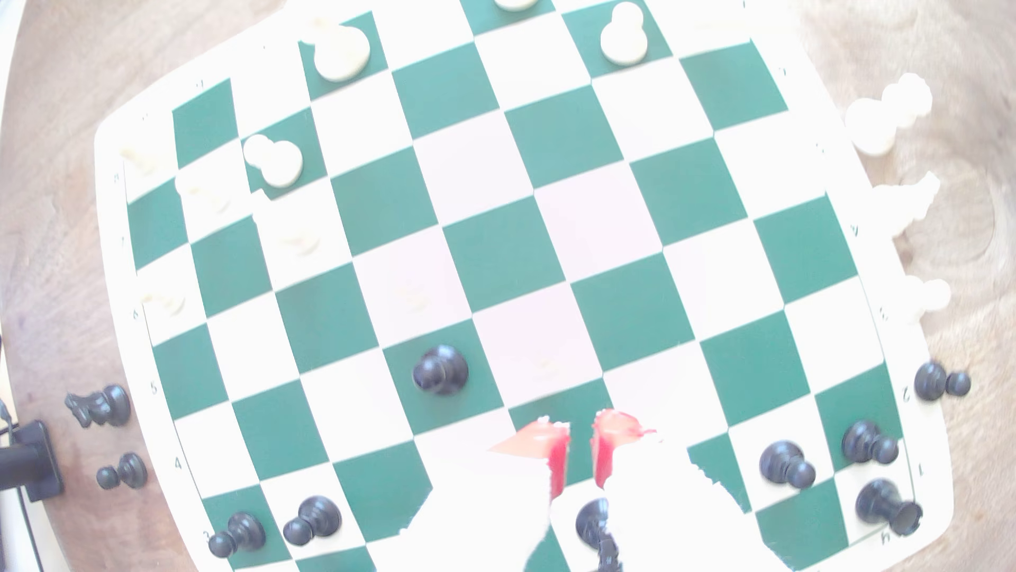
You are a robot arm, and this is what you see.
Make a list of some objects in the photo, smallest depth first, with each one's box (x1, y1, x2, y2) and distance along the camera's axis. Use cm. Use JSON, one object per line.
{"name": "black chess piece", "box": [856, 479, 923, 536], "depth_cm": 21.3}
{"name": "black chess piece", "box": [412, 345, 468, 395], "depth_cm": 21.8}
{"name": "white chess piece", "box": [251, 190, 319, 254], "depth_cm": 21.9}
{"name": "white chess piece", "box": [868, 172, 941, 237], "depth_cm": 22.1}
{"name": "black chess piece", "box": [841, 419, 899, 464], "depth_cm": 22.1}
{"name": "black chess piece", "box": [759, 441, 816, 489], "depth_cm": 22.2}
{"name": "white chess piece", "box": [887, 275, 951, 324], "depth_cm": 22.8}
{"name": "white chess piece", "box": [175, 166, 229, 213], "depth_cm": 23.0}
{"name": "white chess piece", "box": [844, 73, 932, 157], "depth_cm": 23.2}
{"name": "black chess piece", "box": [283, 496, 342, 546], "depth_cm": 23.4}
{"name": "black chess piece", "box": [208, 512, 266, 558], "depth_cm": 23.5}
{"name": "black chess piece", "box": [65, 385, 131, 428], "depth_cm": 24.4}
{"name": "black chess piece", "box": [96, 452, 147, 490], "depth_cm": 24.4}
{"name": "white chess piece", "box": [601, 2, 648, 66], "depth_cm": 24.6}
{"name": "white chess piece", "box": [302, 7, 370, 82], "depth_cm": 24.7}
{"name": "white chess piece", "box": [243, 135, 303, 189], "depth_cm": 24.9}
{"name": "white chess piece", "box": [139, 284, 185, 316], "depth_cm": 24.9}
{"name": "green and white chessboard", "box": [96, 0, 952, 572], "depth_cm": 25.0}

